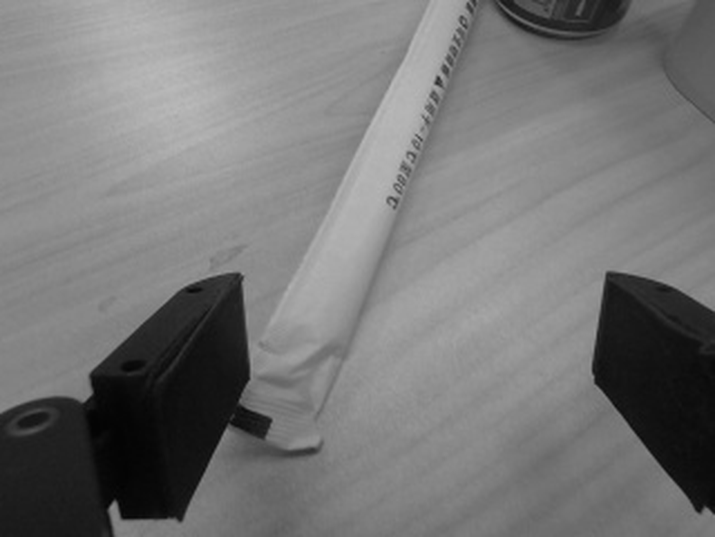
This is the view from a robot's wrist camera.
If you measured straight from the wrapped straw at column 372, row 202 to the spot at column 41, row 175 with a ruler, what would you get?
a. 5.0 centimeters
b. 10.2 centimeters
b

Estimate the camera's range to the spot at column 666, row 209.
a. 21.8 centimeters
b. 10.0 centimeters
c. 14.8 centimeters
c

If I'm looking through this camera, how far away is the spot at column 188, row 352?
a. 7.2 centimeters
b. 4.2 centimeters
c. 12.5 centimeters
a

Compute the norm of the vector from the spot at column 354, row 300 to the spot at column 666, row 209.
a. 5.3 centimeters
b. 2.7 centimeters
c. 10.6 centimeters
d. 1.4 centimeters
c

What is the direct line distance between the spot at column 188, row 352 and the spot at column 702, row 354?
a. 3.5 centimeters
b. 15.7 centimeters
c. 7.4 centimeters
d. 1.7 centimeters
c

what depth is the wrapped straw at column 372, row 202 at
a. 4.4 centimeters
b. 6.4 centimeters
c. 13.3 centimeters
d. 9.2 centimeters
c

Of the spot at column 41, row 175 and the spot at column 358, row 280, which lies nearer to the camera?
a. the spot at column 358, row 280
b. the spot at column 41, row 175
a

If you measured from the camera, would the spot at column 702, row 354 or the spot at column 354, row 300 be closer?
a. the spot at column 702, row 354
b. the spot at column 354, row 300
a

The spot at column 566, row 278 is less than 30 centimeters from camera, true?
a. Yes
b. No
a

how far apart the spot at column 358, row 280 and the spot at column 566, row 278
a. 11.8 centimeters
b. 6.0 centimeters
b

